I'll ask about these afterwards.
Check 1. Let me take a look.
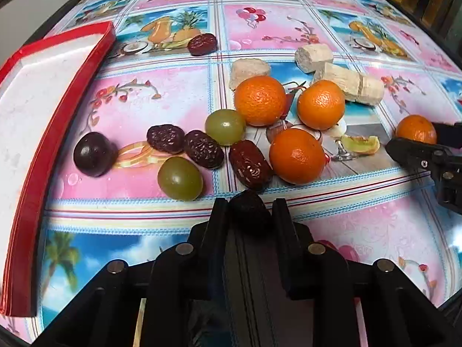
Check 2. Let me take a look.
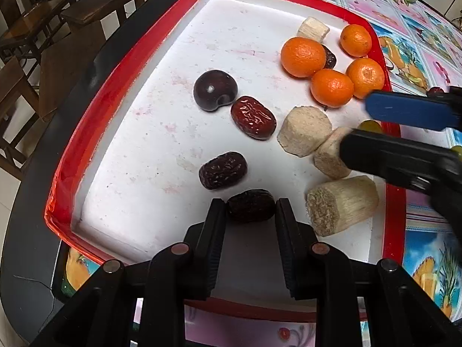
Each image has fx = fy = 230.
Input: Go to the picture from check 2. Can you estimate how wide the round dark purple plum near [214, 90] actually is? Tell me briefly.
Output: It's about 3.0 cm across.
